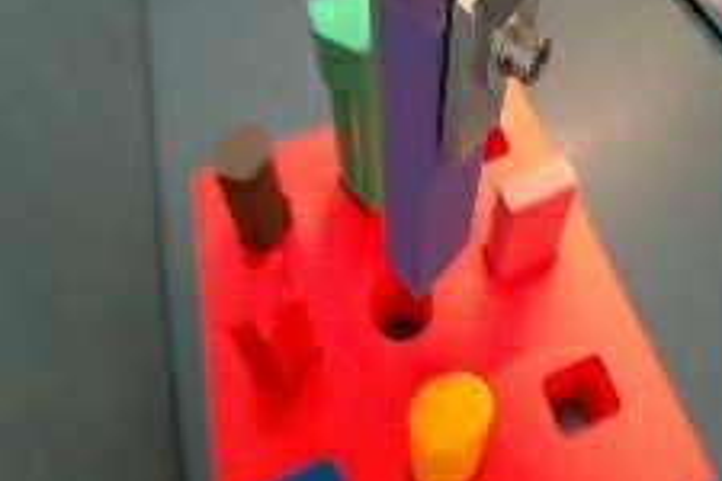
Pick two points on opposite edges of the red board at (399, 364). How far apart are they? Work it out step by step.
True size: about 23.6 cm
Opposite edges: (210, 377), (649, 348)
Size in pixels = sqrt((649 - 210)^2 + (377 - 348)^2) = 440 px
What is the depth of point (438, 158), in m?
0.150
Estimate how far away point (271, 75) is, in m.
0.445
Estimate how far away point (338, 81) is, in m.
0.251
